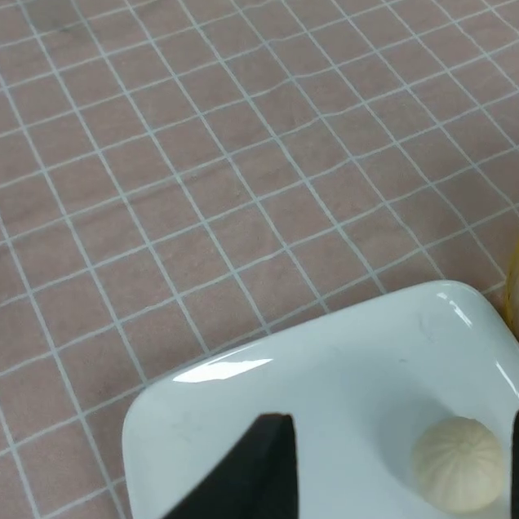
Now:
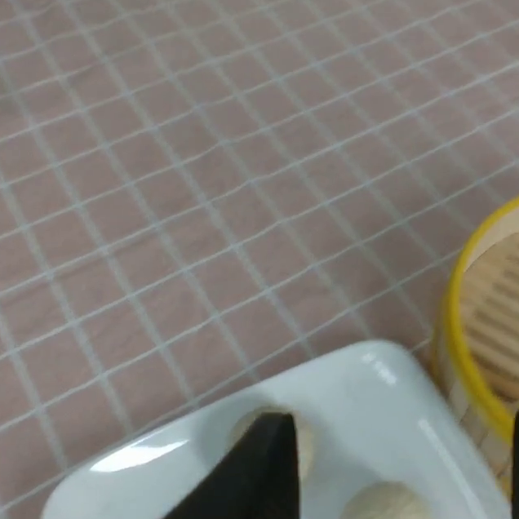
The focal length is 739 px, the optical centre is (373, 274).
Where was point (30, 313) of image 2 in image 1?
[104, 235]
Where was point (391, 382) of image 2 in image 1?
[466, 321]
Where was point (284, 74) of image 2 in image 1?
[358, 12]
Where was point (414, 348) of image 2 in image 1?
[486, 290]
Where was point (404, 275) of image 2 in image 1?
[477, 218]
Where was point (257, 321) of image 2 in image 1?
[328, 256]
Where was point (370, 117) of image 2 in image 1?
[445, 58]
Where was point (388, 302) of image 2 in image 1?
[460, 244]
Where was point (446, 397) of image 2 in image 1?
out of view
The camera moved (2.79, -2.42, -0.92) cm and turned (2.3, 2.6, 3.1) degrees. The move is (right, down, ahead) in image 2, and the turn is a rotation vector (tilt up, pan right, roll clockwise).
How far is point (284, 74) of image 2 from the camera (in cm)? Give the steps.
Match in image 1: (358, 12)
Lens distortion: small
Corrected for the turn = (358, 12) rotated by (-2.3, -2.6, -3.1) degrees = (312, 46)
Parallax in x = 312 - 284 = 28 px
Pixels from centre = 312 - 373 = -61 px
Depth = (focal length · move right - pixels from centre · move ahead) / parallax = (739 · 2.79 - (-61) · (-0.92)) / 28 = (2061.81 - 56.12) / 28 = 2005.69 / 28 = 71.6 cm
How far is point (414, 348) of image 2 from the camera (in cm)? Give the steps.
Match in image 1: (486, 290)
Lens distortion: small
Corrected for the turn = (486, 290) rotated by (-2.3, -2.6, -3.1) degrees = (454, 314)
Parallax in x = 454 - 414 = 40 px
Pixels from centre = 454 - 373 = 81 px
Depth = (focal length · move right - pixels from centre · move ahead) / parallax = (739 · 2.79 - 81 · (-0.92)) / 40 = (2061.81 - (-74.52)) / 40 = 2136.33 / 40 = 53.4 cm
